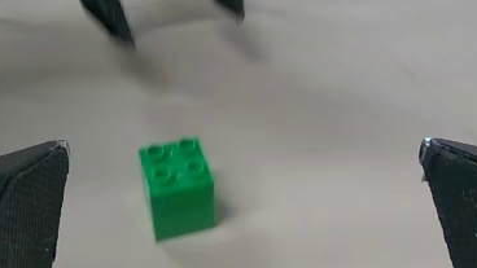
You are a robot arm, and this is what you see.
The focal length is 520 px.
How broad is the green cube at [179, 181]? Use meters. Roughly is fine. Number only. 0.03
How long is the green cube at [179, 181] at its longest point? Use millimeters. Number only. 44
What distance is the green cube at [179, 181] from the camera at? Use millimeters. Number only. 233
